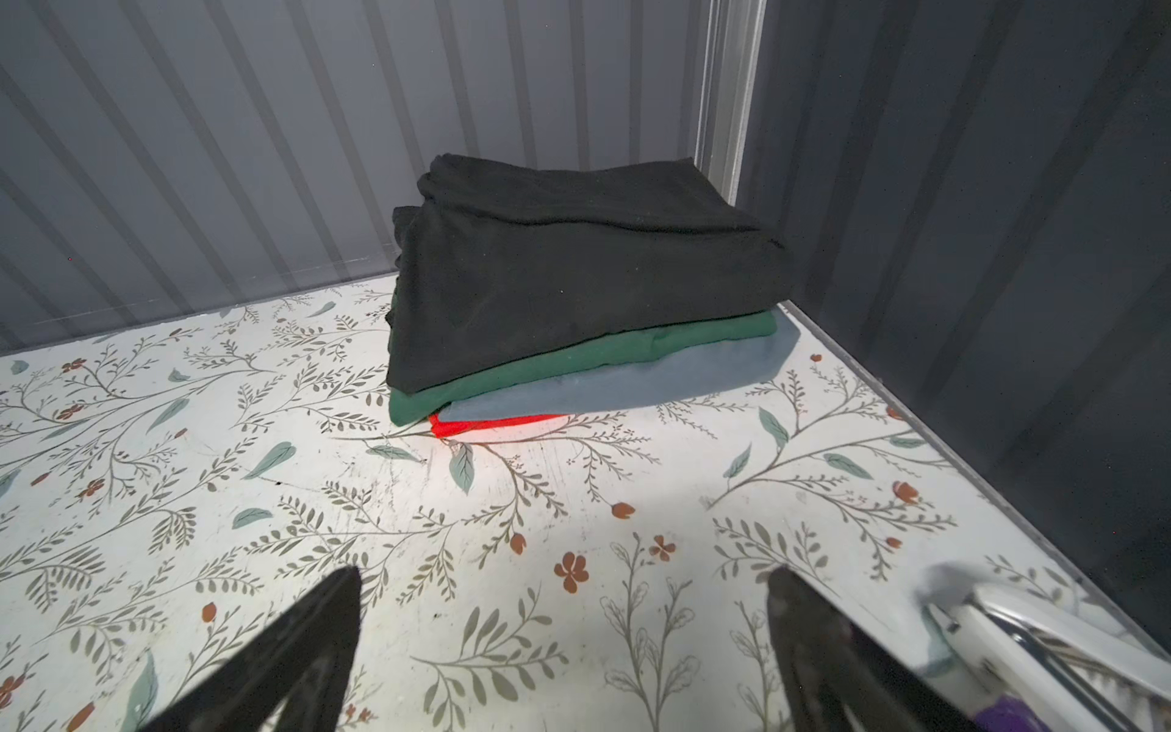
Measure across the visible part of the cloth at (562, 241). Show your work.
Physical size ~ 23.3 cm
Edges: (398, 281), (726, 203)
Size in pixels = sqrt((726 - 398)**2 + (281 - 203)**2) = 337 px
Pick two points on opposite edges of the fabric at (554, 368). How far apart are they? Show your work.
Physical size ~ 22.5 cm
Edges: (389, 408), (772, 316)
Size in pixels = sqrt((772 - 389)**2 + (408 - 316)**2) = 394 px
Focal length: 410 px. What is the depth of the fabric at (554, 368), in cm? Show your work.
Depth = focal length * physical size / size in pixels = 410 * 22.5 / 394 = 23.4 cm
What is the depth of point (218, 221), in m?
0.403
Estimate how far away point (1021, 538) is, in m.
0.188
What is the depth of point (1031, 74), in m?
0.195
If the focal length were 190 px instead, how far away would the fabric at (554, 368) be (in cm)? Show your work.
Depth = focal length * physical size / size in pixels = 190 * 22.5 / 394 = 10.9 cm
